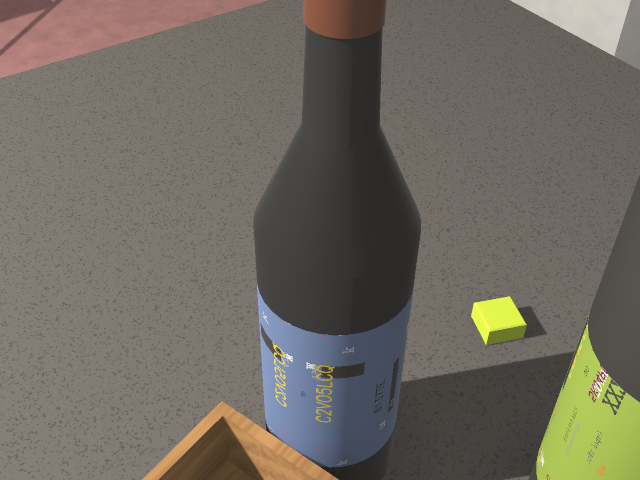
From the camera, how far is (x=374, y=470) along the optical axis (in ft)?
1.467

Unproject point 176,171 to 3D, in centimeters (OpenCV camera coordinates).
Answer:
(-12.5, -5.9, 68.1)

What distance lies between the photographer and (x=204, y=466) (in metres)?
0.447

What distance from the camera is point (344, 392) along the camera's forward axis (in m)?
0.381

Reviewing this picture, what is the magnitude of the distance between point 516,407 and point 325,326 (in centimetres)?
21.1

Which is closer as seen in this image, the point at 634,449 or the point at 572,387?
the point at 634,449

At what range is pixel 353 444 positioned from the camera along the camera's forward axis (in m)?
0.415

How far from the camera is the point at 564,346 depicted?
54.3 cm

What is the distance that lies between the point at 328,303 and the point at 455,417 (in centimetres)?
20.0

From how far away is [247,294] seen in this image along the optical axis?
0.575 meters

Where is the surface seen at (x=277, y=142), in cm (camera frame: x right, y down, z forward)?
(-3.9, -8.9, 71.5)

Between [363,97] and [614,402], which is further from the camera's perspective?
[614,402]

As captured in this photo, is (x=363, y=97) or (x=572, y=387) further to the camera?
(x=572, y=387)

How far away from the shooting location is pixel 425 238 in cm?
62.2

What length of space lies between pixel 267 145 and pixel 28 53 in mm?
1663

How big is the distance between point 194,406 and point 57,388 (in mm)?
92

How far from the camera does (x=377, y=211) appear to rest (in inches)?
12.70
